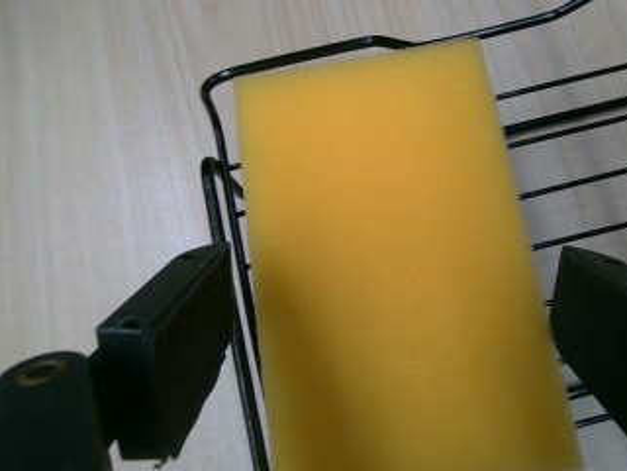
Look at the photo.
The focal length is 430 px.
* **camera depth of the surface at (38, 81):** 21.3cm.
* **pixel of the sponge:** (396, 244)
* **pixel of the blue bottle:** No blue bottle visible.
